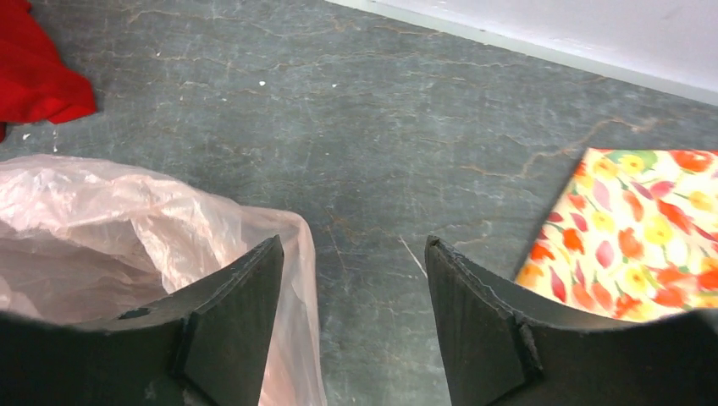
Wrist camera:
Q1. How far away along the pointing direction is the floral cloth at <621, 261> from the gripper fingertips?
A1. Estimated 12.1 cm.

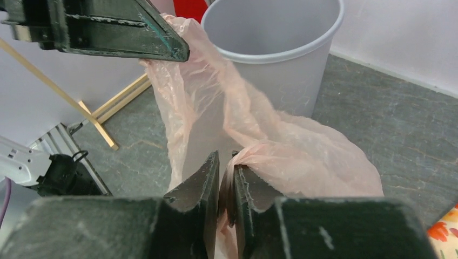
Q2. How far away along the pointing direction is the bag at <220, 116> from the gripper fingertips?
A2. Estimated 5.0 cm.

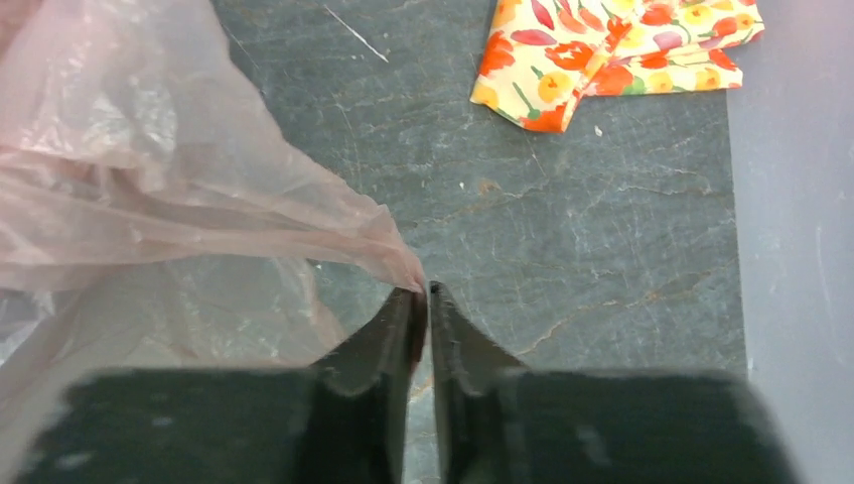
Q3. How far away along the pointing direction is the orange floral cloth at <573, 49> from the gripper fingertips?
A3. Estimated 25.9 cm.

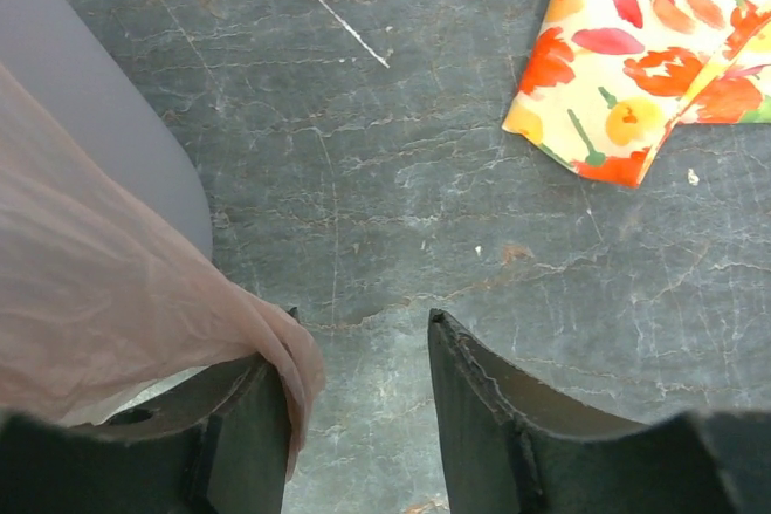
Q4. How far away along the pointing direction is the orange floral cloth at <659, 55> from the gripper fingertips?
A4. Estimated 17.2 cm.

